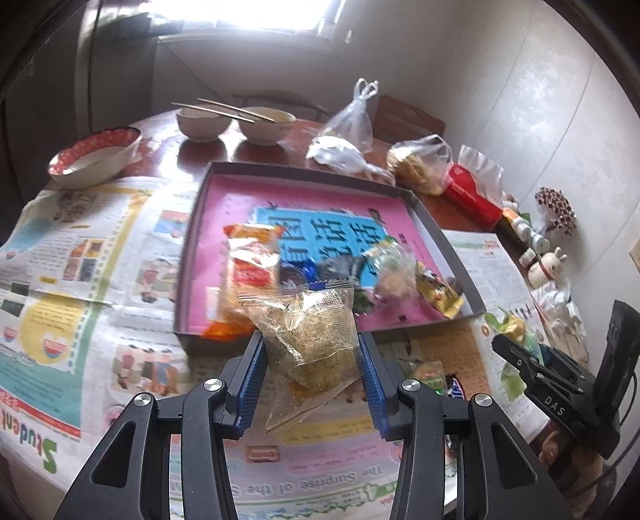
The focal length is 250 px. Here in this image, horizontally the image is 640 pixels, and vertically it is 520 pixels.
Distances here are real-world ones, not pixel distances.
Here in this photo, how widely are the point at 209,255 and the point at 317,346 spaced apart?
0.155 meters

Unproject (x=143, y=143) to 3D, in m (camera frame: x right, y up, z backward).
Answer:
(-0.335, 0.255, -0.343)

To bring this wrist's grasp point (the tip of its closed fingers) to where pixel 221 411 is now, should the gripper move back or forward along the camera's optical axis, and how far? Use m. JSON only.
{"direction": "back", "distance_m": 0.062}

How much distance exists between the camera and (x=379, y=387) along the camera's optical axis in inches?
3.12

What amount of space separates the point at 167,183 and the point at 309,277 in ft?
0.810

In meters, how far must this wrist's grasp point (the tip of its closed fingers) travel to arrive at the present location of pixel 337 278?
0.079

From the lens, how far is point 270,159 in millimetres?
396

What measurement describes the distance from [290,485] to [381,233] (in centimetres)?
29.2

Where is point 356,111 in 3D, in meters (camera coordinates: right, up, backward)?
(0.087, 0.348, -0.441)

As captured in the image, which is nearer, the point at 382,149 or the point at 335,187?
the point at 335,187

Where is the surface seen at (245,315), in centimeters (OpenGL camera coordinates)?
(-4.0, -2.3, -13.5)

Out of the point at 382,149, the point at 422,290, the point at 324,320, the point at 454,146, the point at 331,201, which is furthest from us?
the point at 454,146

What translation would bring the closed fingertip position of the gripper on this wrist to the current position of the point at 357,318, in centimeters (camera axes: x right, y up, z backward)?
(3.8, -0.4, -8.6)

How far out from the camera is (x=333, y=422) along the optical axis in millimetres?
161

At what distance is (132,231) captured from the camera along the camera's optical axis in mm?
209

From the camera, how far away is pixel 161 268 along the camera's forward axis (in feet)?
0.654

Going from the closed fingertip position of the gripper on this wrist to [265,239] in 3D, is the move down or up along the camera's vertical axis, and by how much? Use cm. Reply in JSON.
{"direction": "up", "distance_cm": 6.0}

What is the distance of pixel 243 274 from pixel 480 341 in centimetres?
28.8

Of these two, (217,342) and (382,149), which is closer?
(217,342)

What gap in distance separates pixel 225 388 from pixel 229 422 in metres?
0.014

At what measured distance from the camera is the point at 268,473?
4.89 inches

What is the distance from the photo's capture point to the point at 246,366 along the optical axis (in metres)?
0.089

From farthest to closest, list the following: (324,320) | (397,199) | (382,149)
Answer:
(382,149) → (397,199) → (324,320)

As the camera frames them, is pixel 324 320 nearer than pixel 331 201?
Yes

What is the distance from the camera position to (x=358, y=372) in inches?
4.22

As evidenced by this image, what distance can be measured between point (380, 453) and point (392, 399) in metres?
0.127

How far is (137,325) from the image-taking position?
0.522ft
